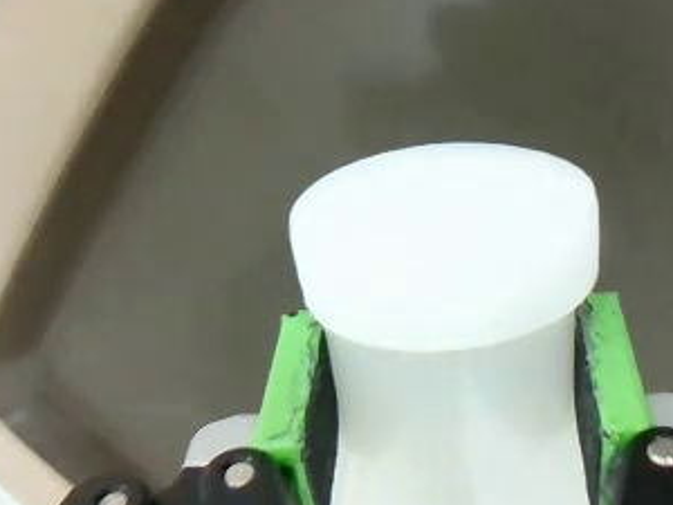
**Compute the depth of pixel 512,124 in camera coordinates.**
roughly 27.0 cm

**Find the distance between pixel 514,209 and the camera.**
roughly 13.0 cm

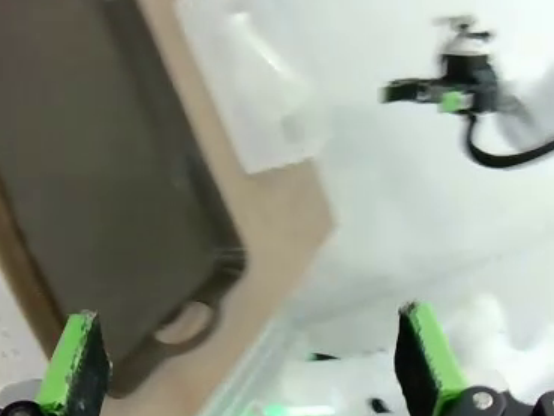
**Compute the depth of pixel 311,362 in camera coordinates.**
roughly 105.5 cm

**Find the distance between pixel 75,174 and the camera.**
roughly 45.0 cm

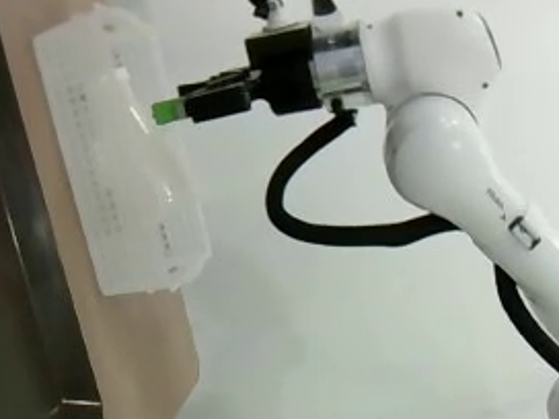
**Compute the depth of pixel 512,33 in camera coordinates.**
roughly 165.8 cm

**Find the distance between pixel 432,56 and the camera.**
roughly 68.2 cm

